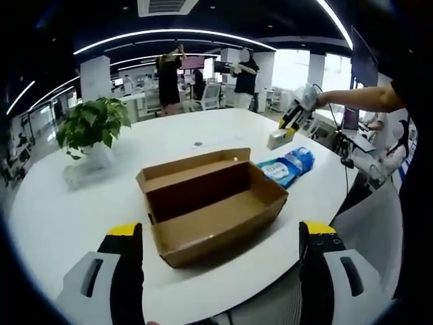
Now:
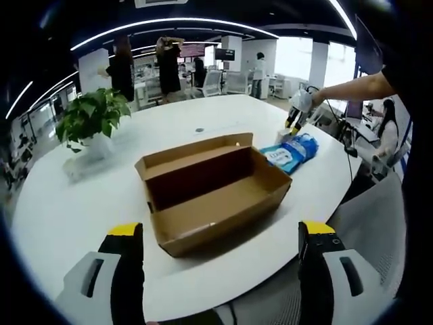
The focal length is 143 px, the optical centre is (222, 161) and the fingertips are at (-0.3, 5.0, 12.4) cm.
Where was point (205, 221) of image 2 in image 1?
[204, 233]
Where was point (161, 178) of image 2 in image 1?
[161, 191]
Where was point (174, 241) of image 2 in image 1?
[174, 252]
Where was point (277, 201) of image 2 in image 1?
[274, 214]
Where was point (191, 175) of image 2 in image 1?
[191, 189]
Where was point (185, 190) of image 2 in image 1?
[184, 203]
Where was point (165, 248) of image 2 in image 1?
[165, 258]
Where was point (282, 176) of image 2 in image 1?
[279, 190]
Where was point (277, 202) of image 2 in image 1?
[274, 214]
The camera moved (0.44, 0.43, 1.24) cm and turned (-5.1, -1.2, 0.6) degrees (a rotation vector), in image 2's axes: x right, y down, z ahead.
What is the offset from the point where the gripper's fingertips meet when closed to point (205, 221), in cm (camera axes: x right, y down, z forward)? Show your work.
In image 1: (204, 233)
Lens distortion: small
Without the rotation = (204, 233) rotated by (5.1, 1.2, -0.6) degrees = (208, 218)
Shift in x = 208 − 205 = 3 px, too small to triangulate
Depth ≈ 30.3 cm
Right of the camera ≈ -3.7 cm
Down from the camera ≈ 13.5 cm
Offset = (right, down, depth) − fingertips = (-3.7, 13.5, 30.3) − (-0.3, 5.0, 12.4) = (-3.4, 8.5, 17.9) cm
Between the fingers? no
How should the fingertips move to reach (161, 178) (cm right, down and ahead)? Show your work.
In image 1: (161, 191)
Lens distortion: small
Without the rotation = (161, 191) rotated by (5.1, 1.2, -0.6) degrees = (166, 178)
Shift in x = 166 − 161 = 5 px, too small to triangulate
Depth ≈ 29.3 cm
Right of the camera ≈ -13.3 cm
Down from the camera ≈ 3.8 cm
Offset = (right, down, depth) − fingertips = (-13.3, 3.8, 29.3) − (-0.3, 5.0, 12.4) = (-13.0, -1.2, 16.9) cm
Between the fingers? no
